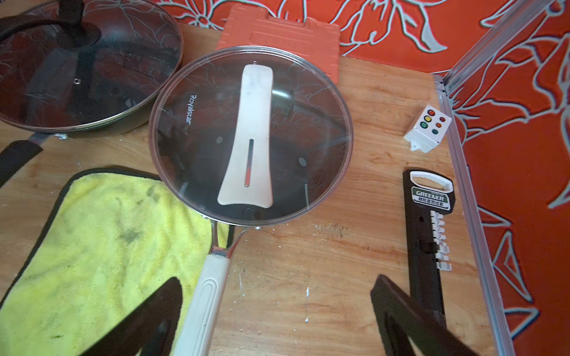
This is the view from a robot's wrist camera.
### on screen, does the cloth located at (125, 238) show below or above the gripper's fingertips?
above

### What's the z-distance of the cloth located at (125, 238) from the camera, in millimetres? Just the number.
315

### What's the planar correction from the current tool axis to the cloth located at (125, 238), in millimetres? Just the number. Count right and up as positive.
[-244, -138]

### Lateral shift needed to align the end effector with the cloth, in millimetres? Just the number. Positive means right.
-244

